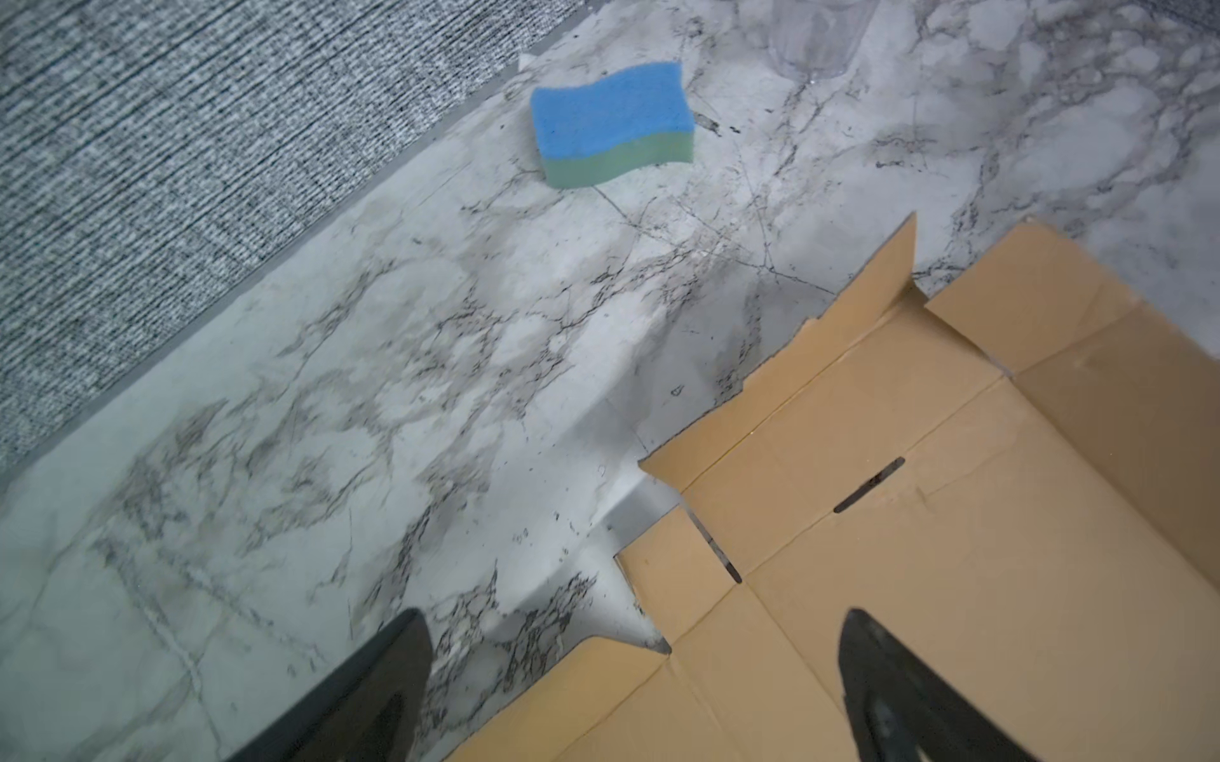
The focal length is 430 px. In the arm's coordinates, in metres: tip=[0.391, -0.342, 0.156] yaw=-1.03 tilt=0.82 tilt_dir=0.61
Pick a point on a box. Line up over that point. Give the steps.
Box: pixel (1027, 548)
Spot straight below the gripper: (644, 593)
Error right in the image ≈ 0.172 m
Error up in the image ≈ 0.018 m
Image right, in the arm's axes = (cos(yaw), sin(yaw)) = (cos(-1.03), sin(-1.03)) = (0.515, -0.857)
Image up, in the arm's axes = (-sin(yaw), cos(yaw)) = (0.857, 0.515)
Move = error right × image right + error up × image up = 0.172 × (0.515, -0.857) + 0.018 × (0.857, 0.515) = (0.104, -0.138) m
Target = tip + move = (0.391, -0.342) + (0.104, -0.138) = (0.495, -0.480) m
Length of the move = √(0.104² + (-0.138)²) = 0.173 m
Lined up before moving (within 0.02 m)? 0.173 ≥ 0.02, so no
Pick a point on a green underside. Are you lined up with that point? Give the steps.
Green underside: pixel (667, 147)
Spot straight below the gripper: (644, 593)
Error right in the image ≈ 0.023 m
Error up in the image ≈ 0.272 m
Image right, in the arm's axes = (cos(yaw), sin(yaw)) = (cos(-1.03), sin(-1.03)) = (0.515, -0.857)
Image up, in the arm's axes = (-sin(yaw), cos(yaw)) = (0.857, 0.515)
Move = error right × image right + error up × image up = 0.023 × (0.515, -0.857) + 0.272 × (0.857, 0.515) = (0.245, 0.120) m
Target = tip + move = (0.391, -0.342) + (0.245, 0.120) = (0.636, -0.222) m
Length of the move = √(0.245² + 0.120²) = 0.273 m
Lined up (within 0.02 m)? 0.273 ≥ 0.02, so no
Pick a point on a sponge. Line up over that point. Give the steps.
Sponge: pixel (612, 125)
Spot straight below the gripper: (644, 593)
Error right in the image ≈ -0.015 m
Error up in the image ≈ 0.278 m
Image right, in the arm's axes = (cos(yaw), sin(yaw)) = (cos(-1.03), sin(-1.03)) = (0.515, -0.857)
Image up, in the arm's axes = (-sin(yaw), cos(yaw)) = (0.857, 0.515)
Move = error right × image right + error up × image up = -0.015 × (0.515, -0.857) + 0.278 × (0.857, 0.515) = (0.231, 0.156) m
Target = tip + move = (0.391, -0.342) + (0.231, 0.156) = (0.622, -0.186) m
Length of the move = √(0.231² + 0.156²) = 0.279 m
Lined up before moving (within 0.02 m)? 0.279 ≥ 0.02, so no
